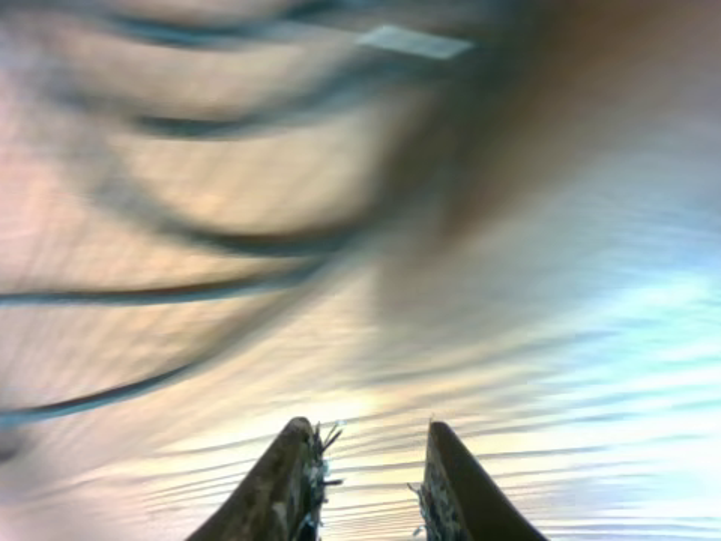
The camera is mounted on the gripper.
Q: Depth reading at the spot at pixel (527, 123) (m)? Answer in JSON.
A: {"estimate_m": 0.096}
Q: What distance is the spot at pixel (627, 132) from the camera at (m)? Answer in JSON.
A: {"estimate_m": 0.089}
Q: Along the viewing direction, how far away is the spot at pixel (143, 117) (m)? Answer in JSON.
A: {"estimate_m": 0.134}
Q: Please tell me the depth of the spot at pixel (445, 77) as seen from the camera. (in m) Answer in JSON.
A: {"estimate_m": 0.098}
Q: From the camera, how far is the spot at pixel (359, 143) (m)? Answer in JSON.
A: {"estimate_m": 0.112}
